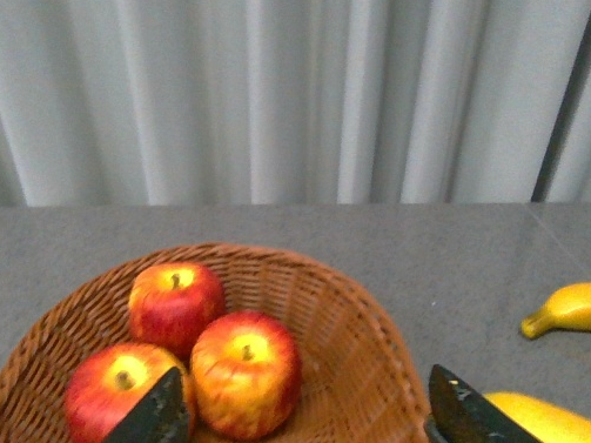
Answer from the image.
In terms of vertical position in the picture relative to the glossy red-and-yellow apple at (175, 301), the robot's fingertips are further down.
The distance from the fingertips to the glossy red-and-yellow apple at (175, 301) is 21 centimetres.
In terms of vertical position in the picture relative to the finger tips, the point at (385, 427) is further down.
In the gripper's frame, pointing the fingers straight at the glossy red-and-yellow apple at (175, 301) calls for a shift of 6 centimetres to the left and 10 centimetres down.
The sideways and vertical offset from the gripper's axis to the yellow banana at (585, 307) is 26 centimetres to the right and 14 centimetres down.
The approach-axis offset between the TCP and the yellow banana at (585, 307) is 23 centimetres.
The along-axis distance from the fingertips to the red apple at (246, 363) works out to 12 centimetres.
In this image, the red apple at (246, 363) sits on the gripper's left.
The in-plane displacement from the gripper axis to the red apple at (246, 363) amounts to 1 centimetre to the left and 11 centimetres down.
